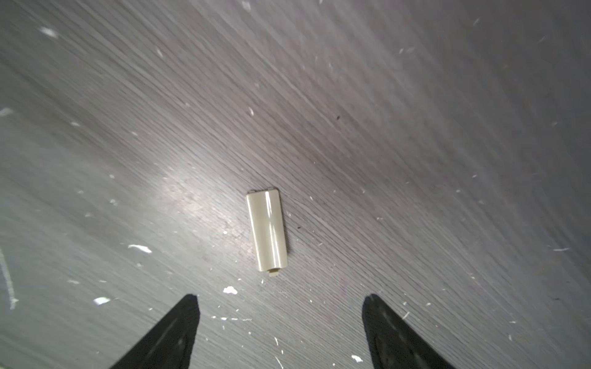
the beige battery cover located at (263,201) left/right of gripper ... Left
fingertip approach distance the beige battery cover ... 6.5 centimeters
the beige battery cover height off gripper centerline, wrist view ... 1.2 centimeters up
